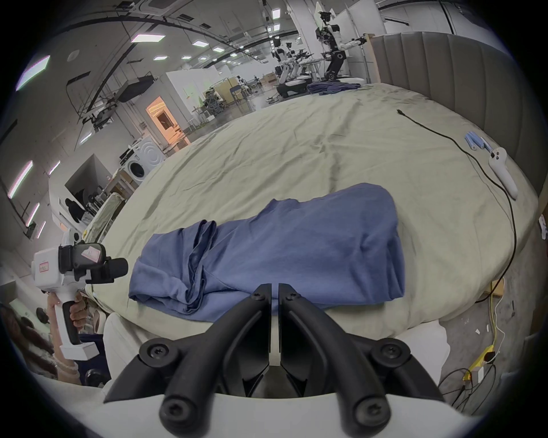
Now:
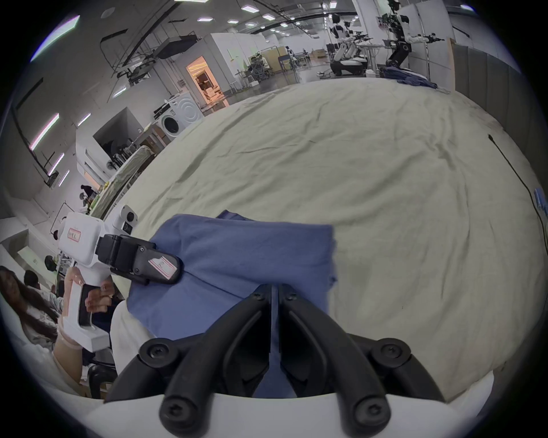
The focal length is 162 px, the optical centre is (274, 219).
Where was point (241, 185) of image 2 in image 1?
[180, 213]
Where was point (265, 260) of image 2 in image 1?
[179, 245]
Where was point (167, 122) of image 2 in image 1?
[133, 167]
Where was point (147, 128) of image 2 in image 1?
[115, 174]
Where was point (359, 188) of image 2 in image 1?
[242, 196]
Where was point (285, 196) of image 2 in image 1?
[202, 213]
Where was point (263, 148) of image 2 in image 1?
[196, 184]
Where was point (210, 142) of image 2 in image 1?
[165, 184]
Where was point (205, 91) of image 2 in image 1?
[165, 131]
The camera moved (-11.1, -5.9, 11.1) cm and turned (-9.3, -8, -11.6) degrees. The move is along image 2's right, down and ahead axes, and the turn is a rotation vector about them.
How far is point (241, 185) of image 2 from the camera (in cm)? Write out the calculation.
Same point in image 1: (180, 213)
Lens distortion: too large to triangulate
Estimated depth ≈ 26.9 cm
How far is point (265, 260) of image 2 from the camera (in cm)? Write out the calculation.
Same point in image 1: (179, 245)
Lens distortion: too large to triangulate
Estimated depth ≈ 13.4 cm
